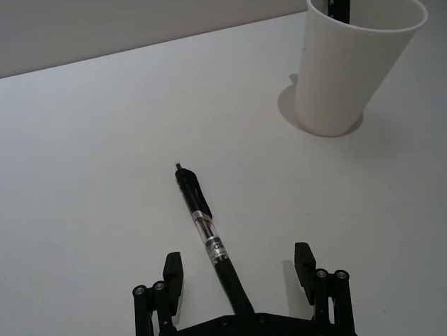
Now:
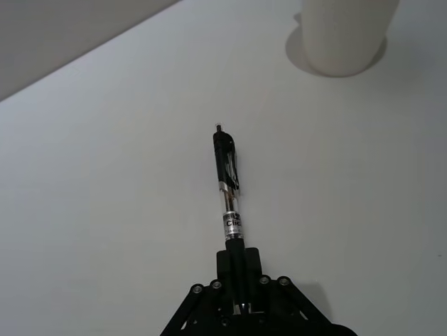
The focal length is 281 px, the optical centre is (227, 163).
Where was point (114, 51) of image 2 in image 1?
[133, 87]
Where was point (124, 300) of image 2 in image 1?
[93, 321]
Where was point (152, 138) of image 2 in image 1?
[152, 171]
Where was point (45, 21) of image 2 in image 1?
[77, 46]
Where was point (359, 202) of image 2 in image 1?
[327, 267]
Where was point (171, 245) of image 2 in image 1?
[151, 274]
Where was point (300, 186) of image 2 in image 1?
[278, 242]
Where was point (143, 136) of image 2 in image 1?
[144, 167]
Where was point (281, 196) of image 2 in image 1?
[259, 247]
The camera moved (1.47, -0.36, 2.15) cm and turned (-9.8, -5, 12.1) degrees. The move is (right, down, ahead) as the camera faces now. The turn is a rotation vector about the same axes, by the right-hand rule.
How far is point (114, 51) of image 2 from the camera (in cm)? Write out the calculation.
In image 1: (133, 87)
Lens distortion: small
Corrected for the turn = (133, 87) rotated by (9.8, 5, -12.1) degrees = (136, 56)
Shift in x = 136 − 114 = 22 px
Pixels from centre = 136 − 227 = -91 px
Depth = (focal length × move right − pixels from centre × move ahead) / shift = (281 × 1.47 − (-91) × 2.15) / 22 = (413.07 − (-195.65)) / 22 = 608.72 / 22 = 27.7 cm
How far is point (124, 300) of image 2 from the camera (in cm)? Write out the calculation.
In image 1: (93, 321)
Lens distortion: small
Corrected for the turn = (93, 321) rotated by (9.8, 5, -12.1) degrees = (158, 278)
Shift in x = 158 − 124 = 34 px
Pixels from centre = 158 − 227 = -69 px
Depth = (focal length × move right − pixels from centre × move ahead) / shift = (281 × 1.47 − (-69) × 2.15) / 34 = (413.07 − (-148.35)) / 34 = 561.42 / 34 = 16.5 cm
